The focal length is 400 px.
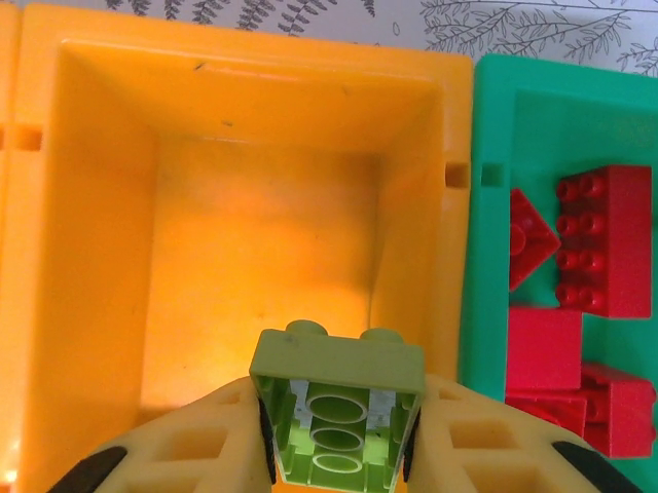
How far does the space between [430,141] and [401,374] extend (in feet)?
0.234

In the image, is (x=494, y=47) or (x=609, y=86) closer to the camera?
(x=609, y=86)

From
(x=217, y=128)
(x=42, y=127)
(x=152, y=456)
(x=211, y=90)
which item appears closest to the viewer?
(x=152, y=456)

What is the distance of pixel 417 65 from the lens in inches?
4.36

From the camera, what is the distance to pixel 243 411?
0.074m

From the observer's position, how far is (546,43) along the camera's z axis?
198mm

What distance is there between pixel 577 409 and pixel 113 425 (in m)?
0.186

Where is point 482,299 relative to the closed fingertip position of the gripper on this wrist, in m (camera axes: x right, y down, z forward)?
(0.040, -0.021, 0.016)

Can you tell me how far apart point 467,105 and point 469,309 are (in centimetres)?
5.7

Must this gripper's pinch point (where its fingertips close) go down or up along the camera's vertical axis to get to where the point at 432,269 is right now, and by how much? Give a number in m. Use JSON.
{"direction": "up", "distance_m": 0.029}

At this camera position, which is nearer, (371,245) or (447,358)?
(447,358)

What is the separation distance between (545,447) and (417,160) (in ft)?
0.293

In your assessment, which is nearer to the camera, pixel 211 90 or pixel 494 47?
pixel 211 90

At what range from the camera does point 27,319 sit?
9.8cm

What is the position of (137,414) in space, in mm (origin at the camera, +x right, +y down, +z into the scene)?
(-82, 71, 167)

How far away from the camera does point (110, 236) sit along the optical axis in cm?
13.5

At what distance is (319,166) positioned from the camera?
0.598ft

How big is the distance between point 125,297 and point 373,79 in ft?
0.384

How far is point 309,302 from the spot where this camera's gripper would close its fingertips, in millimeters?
89

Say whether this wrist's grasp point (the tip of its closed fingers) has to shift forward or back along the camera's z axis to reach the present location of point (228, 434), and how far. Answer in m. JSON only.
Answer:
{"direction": "back", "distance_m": 0.026}

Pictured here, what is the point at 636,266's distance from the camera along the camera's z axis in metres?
0.163

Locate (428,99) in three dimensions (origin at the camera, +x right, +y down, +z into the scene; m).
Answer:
(0.028, -0.043, 0.117)

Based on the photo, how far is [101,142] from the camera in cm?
12.4

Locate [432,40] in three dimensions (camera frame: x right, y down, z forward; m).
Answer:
(0.048, -0.099, 0.192)

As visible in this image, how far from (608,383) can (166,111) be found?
20.5 cm

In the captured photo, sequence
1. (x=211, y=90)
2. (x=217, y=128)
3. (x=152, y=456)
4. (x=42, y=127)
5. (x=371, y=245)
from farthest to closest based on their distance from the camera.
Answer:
(x=371, y=245) > (x=217, y=128) > (x=211, y=90) > (x=42, y=127) > (x=152, y=456)

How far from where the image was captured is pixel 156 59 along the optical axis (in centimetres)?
10.5
